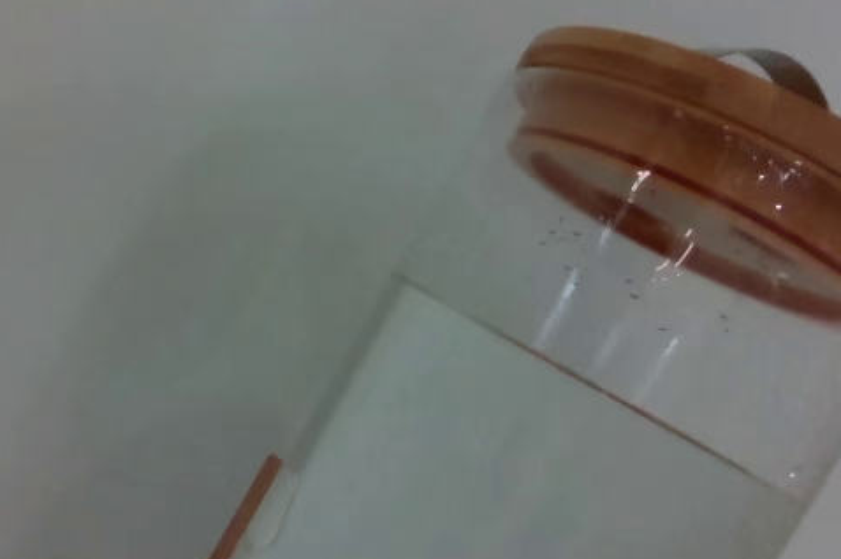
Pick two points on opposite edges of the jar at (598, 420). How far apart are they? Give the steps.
True size: about 13.4 cm
Edge pixels: (384, 295), (791, 533)
Size in pixels = sqrt((791 - 384)^2 + (533 - 295)^2) = 471 px
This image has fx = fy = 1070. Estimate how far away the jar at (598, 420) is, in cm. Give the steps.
Depth = focal length * true size / size in pixels = 1070 * 13.4 / 471 = 30.4 cm
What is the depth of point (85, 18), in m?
0.388
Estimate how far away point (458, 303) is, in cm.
30.8
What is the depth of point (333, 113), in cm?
43.1
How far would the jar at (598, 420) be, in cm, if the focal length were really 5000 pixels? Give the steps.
Depth = focal length * true size / size in pixels = 5000 * 13.4 / 471 = 142.3 cm
